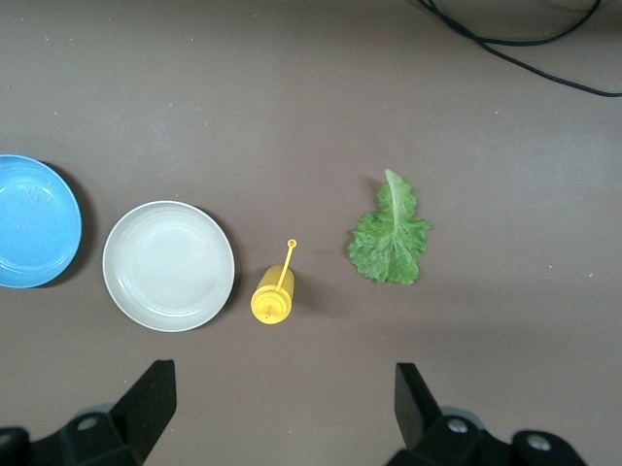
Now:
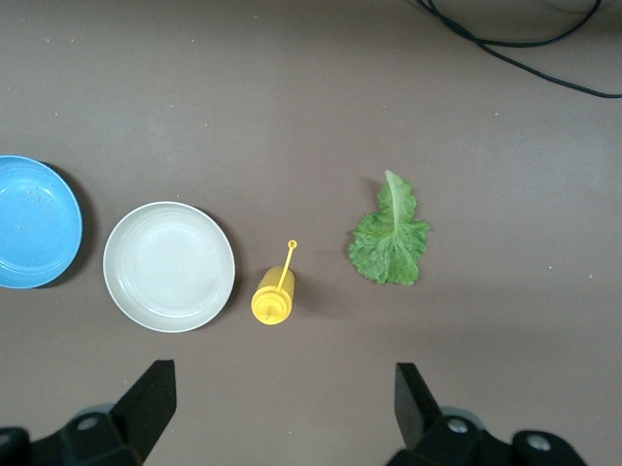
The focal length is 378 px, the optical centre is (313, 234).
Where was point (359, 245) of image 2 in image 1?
[358, 244]
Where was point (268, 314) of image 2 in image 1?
[268, 313]
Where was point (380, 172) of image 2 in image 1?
[380, 171]
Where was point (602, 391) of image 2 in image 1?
[602, 390]
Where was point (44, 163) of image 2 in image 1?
[43, 162]
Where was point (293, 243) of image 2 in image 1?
[293, 242]
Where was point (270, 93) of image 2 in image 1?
[270, 92]
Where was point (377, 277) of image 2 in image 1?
[377, 276]
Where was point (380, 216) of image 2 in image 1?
[380, 216]
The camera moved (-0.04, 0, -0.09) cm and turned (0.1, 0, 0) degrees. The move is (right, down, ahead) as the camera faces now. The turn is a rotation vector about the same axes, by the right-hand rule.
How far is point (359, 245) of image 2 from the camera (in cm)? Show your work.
Same point in image 1: (358, 244)
Lens distortion: small
With the camera's turn undone = (358, 244) rotated by (-0.1, 0, 0) degrees = (358, 245)
Parallax in x = 358 − 359 = -1 px, too small to triangulate
Depth by eye ≈ 56.4 cm
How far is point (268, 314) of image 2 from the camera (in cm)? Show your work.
Same point in image 1: (268, 313)
Lens distortion: small
With the camera's turn undone = (268, 313) rotated by (-0.1, 0, 0) degrees = (268, 314)
Parallax in x = 268 − 268 = 0 px, too small to triangulate
Depth by eye ≈ 43.2 cm
